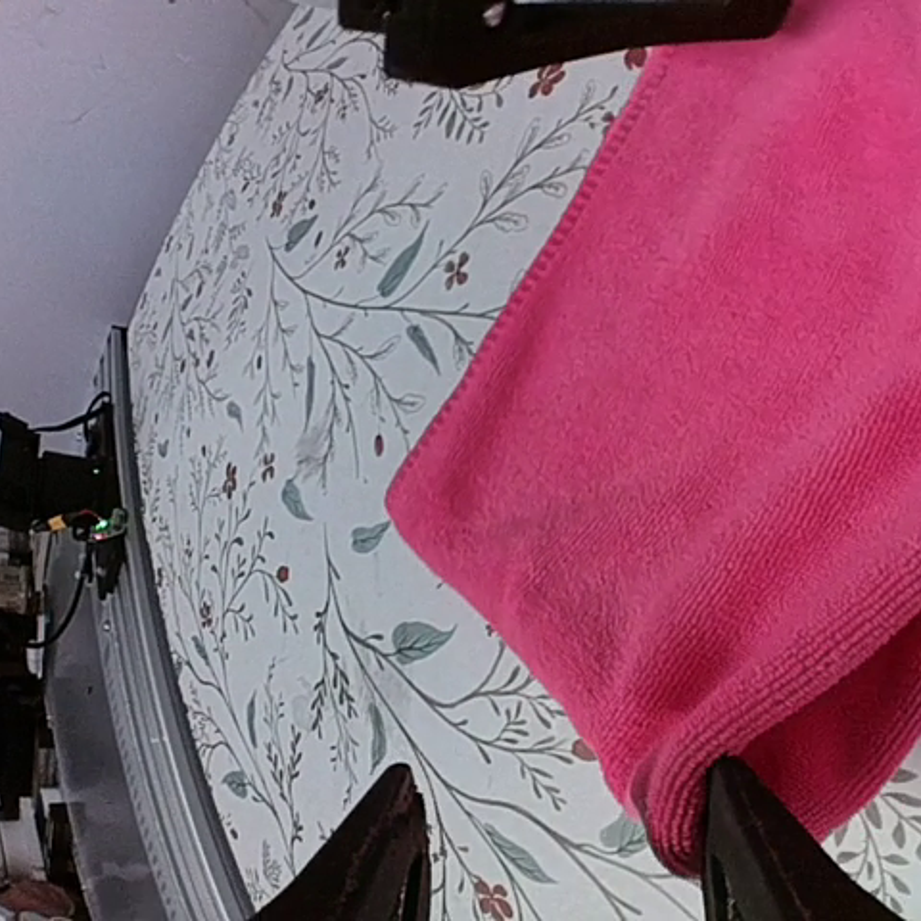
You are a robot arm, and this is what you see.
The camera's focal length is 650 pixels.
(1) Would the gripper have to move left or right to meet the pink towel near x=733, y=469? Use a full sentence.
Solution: Measured against the claw, the pink towel near x=733, y=469 lies right.
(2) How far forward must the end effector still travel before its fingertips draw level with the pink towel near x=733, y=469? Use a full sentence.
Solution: Ignoring sideways offset, the pink towel near x=733, y=469 is ahead of the fingertips along the gripper's pointing direction by 2.4 in.
